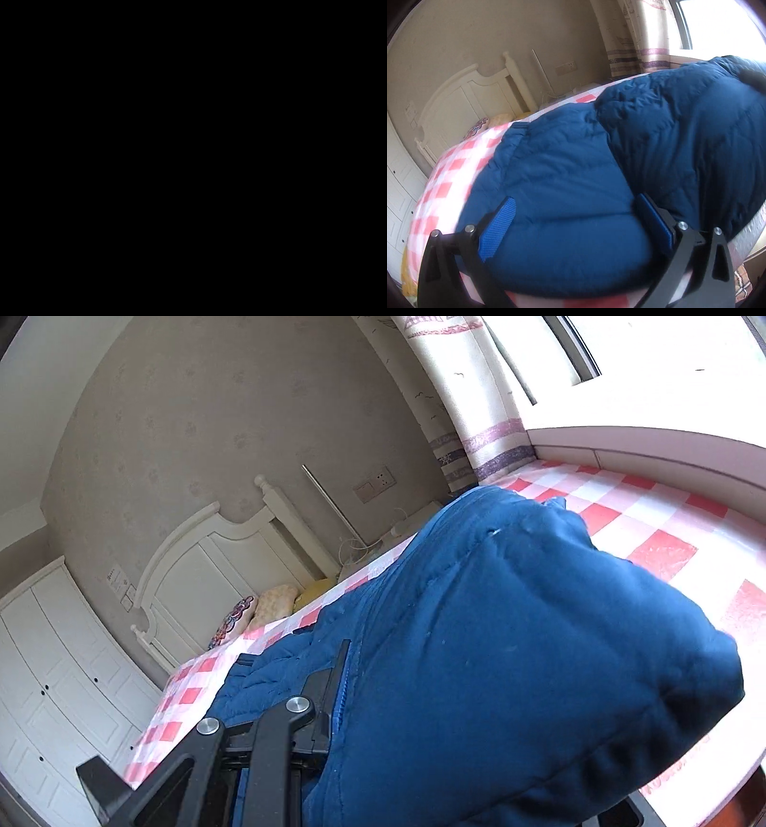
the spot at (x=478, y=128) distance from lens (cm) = 86
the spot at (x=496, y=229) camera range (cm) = 7
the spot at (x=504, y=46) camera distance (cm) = 83
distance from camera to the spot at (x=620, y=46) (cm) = 72
